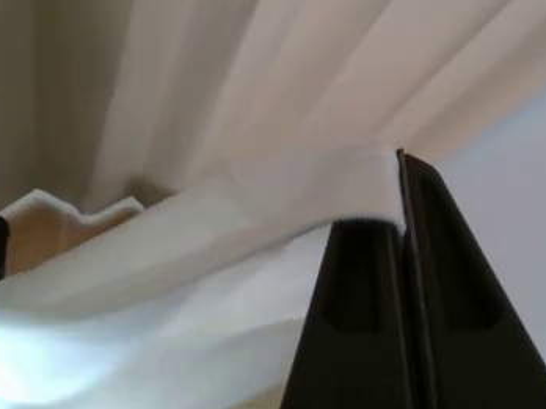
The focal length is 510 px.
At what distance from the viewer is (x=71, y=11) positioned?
73.1 cm

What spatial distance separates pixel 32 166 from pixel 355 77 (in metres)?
0.749

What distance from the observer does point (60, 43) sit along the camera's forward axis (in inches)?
31.21

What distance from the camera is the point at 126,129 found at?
1.055 meters

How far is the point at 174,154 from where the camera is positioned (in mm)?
1168

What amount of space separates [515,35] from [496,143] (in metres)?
0.278

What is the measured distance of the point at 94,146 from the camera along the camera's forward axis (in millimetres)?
1113

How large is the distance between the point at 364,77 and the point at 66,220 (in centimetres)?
80.8

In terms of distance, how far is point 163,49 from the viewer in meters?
0.816

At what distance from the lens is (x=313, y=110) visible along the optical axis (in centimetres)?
101.7

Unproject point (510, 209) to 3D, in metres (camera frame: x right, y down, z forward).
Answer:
(0.499, 0.010, 1.000)

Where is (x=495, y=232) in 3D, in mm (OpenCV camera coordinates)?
(480, 61, 1038)

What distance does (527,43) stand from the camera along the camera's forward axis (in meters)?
0.827

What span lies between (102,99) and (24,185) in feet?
1.437

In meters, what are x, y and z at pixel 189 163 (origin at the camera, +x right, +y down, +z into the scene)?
(-0.187, -0.096, 1.216)

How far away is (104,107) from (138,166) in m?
0.264

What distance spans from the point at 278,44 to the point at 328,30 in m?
0.086

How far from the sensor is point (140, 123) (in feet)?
3.411
